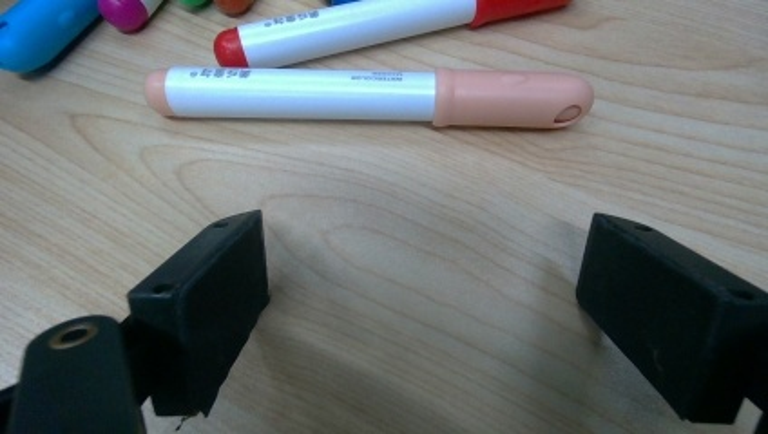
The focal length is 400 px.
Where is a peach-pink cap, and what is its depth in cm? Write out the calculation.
Location: (484, 98)
Endpoints: (437, 97), (593, 100)
Size in the image = √((593 − 437)² + (100 − 97)²) = 156 px
Real size ≈ 4.6 cm
Depth = focal length × real size / size in the image = 400 × 4.6 / 156 = 11.8 cm
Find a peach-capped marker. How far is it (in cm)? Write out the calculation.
Location: (446, 96)
Endpoints: (145, 91), (592, 100)
Size in the image = √((592 − 145)² + (100 − 91)²) = 447 px
Real size ≈ 13.4 cm
Depth = focal length × real size / size in the image = 400 × 13.4 / 447 = 12.0 cm
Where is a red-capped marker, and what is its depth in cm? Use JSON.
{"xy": [281, 40], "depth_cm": 12.8}
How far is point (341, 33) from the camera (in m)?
0.132
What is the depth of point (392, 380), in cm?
9.3
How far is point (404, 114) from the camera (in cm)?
11.9
